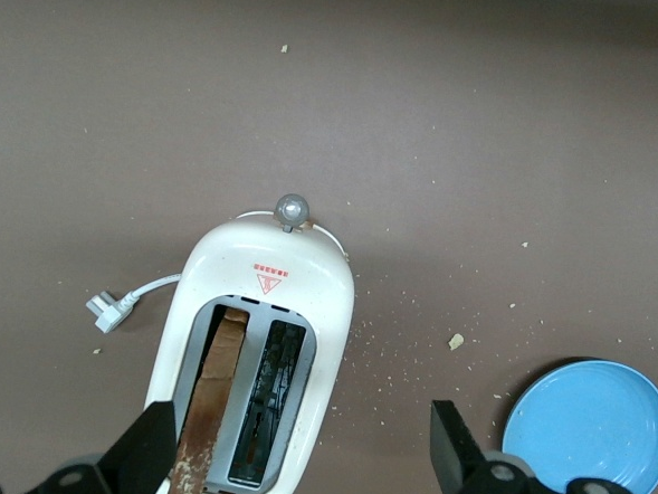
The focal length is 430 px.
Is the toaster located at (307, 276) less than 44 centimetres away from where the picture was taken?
Yes.
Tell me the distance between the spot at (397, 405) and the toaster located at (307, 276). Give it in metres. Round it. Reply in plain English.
A string stretched from the spot at (397, 405) to the toaster located at (307, 276) would measure 0.26 metres.
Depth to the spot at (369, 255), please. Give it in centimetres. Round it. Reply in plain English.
Seen from the camera, the spot at (369, 255) lies at a depth of 46 centimetres.
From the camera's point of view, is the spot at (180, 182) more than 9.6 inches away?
Yes.
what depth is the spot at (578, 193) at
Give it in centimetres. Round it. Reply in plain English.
The estimated depth of the spot at (578, 193) from the camera is 47 centimetres.
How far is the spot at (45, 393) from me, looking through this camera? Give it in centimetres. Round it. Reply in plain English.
The spot at (45, 393) has a depth from the camera of 46 centimetres.
